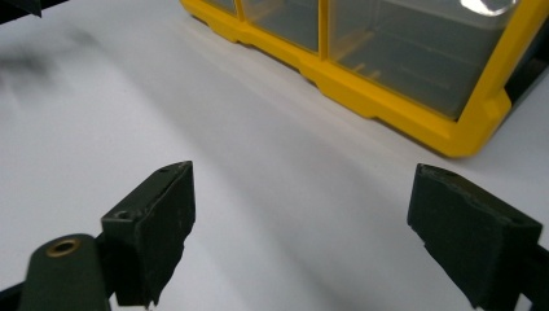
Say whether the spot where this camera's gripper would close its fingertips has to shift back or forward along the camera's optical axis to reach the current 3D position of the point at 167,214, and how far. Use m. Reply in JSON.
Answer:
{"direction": "back", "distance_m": 0.036}

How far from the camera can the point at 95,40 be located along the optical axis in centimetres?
39.4

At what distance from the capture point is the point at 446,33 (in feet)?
0.51

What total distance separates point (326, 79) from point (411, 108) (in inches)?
2.85

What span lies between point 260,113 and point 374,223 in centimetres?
13.3

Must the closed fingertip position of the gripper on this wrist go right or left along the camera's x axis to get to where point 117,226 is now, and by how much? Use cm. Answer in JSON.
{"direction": "left", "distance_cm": 4.4}

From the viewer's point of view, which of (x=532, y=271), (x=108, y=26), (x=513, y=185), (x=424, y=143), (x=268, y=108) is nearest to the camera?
(x=532, y=271)

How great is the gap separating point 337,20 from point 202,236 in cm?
18.4

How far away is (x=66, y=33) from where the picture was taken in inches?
16.67

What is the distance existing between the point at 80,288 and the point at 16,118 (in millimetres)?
355

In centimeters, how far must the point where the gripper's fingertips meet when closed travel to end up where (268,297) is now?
8.6

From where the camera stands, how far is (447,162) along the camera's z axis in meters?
0.19

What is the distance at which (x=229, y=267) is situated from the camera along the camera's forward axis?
17.0 cm

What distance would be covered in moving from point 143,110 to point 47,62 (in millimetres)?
210

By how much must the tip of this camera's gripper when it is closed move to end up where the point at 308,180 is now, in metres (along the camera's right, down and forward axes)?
(0.016, 0.012, 0.088)

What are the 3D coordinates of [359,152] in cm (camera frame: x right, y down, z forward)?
(6.3, -0.2, 20.9)

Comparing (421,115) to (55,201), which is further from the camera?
(55,201)

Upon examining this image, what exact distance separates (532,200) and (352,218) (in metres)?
0.11

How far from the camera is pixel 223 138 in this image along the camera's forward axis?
0.783ft

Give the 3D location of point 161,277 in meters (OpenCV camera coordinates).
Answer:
(-0.029, 0.032, 0.072)

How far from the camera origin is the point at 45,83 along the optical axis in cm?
33.9

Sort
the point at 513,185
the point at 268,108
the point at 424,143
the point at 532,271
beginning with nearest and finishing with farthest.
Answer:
the point at 532,271 → the point at 513,185 → the point at 424,143 → the point at 268,108

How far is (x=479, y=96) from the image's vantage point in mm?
154

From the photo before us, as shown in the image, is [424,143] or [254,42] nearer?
[424,143]

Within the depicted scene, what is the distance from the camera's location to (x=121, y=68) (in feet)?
1.11

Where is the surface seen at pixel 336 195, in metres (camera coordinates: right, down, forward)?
(0.042, 0.027, 0.190)

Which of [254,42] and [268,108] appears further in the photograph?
[254,42]
